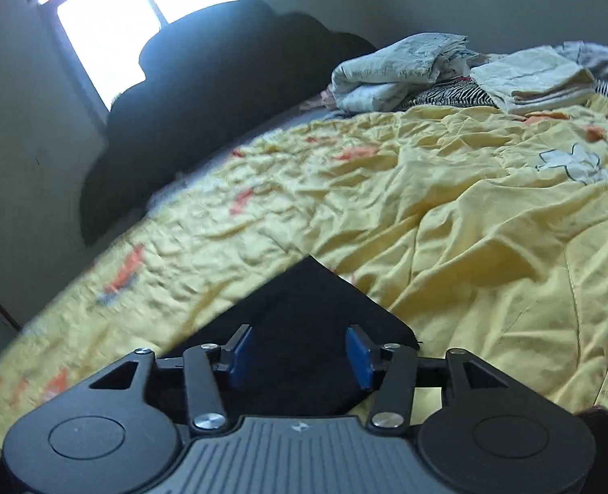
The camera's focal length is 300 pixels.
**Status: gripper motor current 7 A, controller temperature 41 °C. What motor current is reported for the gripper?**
The reported gripper motor current is 7 A.

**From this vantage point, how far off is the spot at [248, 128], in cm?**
142.7

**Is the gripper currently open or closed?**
The gripper is open.

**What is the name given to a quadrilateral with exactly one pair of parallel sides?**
A trapezoid (or trapezium).

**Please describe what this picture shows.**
The picture shows a gripper in front of a bed with a rumpled yellow patterned cover, on which lie a black cloth and some folded fabrics, with a dark headboard and a bright window behind.

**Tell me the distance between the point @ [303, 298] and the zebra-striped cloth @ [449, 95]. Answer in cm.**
58.2

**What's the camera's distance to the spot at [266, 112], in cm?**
143.8

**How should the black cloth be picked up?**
It should be pinched gently at an edge or corner and lifted slowly, without catching the fabric beneath it.

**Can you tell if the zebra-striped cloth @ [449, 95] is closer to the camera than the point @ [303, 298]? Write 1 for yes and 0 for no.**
0

